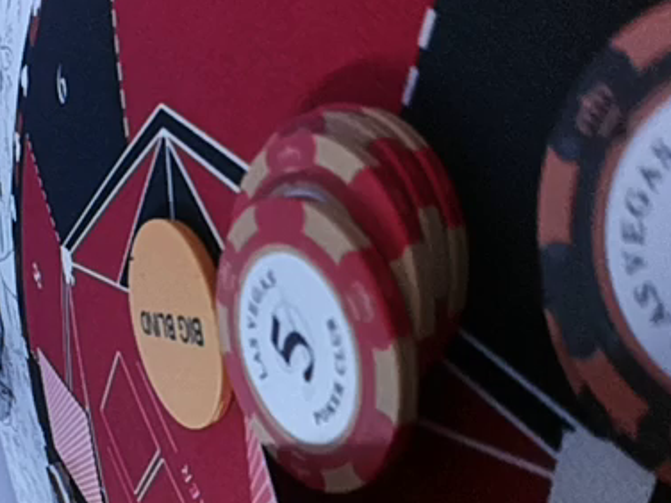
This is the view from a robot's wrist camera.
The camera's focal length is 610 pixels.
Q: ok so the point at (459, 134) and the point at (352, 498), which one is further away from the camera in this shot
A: point at (352, 498)
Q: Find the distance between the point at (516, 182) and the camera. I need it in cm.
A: 6.4
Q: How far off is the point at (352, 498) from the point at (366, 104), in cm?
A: 6.2
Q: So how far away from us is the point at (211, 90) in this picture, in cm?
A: 11.1
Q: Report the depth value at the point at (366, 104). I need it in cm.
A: 8.0
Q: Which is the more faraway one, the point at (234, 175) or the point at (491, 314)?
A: point at (234, 175)
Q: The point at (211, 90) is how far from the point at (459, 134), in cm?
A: 5.9
